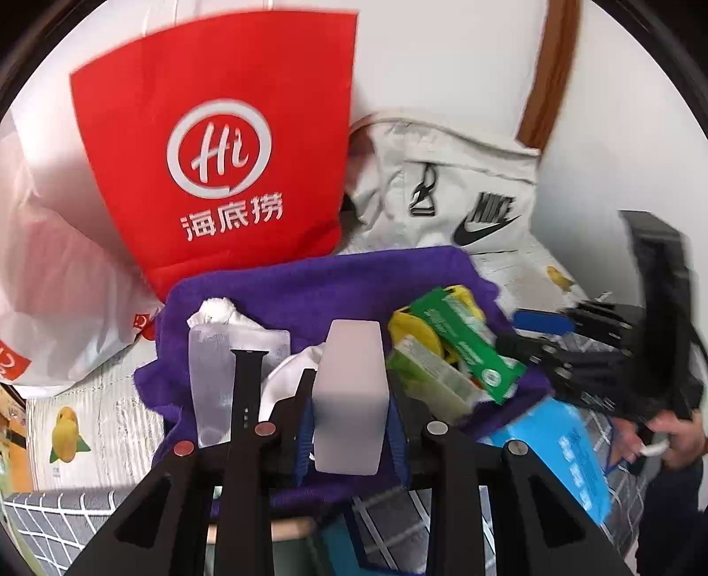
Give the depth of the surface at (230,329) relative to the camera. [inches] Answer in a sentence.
The distance between the lens and the surface at (230,329) is 8.6 inches.

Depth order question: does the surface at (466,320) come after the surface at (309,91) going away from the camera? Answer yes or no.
yes

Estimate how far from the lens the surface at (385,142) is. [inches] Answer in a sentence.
In this image, the depth of the surface at (385,142) is roughly 10.0 inches.

